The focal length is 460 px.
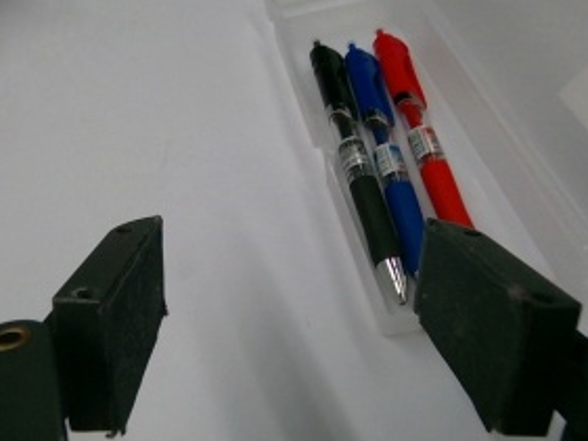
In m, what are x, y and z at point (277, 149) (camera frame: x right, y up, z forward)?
(-0.008, 0.034, 0.216)

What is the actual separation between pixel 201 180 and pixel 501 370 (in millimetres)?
159

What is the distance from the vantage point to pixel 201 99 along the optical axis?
23.8cm

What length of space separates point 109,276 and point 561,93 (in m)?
0.23

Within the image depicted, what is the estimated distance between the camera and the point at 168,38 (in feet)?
0.88

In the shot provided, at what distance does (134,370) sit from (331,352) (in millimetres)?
98

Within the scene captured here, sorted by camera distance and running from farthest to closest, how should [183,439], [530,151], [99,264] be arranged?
1. [530,151]
2. [183,439]
3. [99,264]

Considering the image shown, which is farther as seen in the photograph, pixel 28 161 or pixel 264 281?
pixel 28 161

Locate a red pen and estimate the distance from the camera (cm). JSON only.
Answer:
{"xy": [423, 138], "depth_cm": 20.1}

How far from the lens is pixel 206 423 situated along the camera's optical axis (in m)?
0.15

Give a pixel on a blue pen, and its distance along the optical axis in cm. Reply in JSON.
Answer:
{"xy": [383, 161], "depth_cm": 19.6}

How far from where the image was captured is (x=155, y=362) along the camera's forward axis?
6.48 inches

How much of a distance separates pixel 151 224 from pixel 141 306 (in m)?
0.02

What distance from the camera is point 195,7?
28.4cm

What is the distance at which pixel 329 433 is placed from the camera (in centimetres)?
15.0

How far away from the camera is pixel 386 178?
19.1cm

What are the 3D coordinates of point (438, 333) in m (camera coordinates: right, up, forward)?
(0.029, -0.023, 0.095)

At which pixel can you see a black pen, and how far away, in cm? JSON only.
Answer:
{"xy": [354, 178], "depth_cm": 19.1}

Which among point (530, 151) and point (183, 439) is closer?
point (183, 439)

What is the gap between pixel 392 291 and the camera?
0.17 metres
